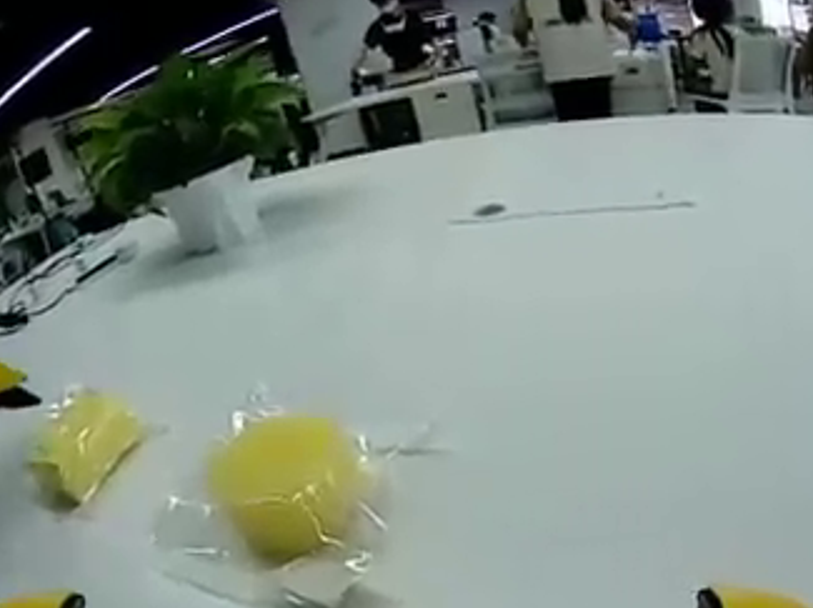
the yellow block seen at [288, 484] measured width	77 millimetres
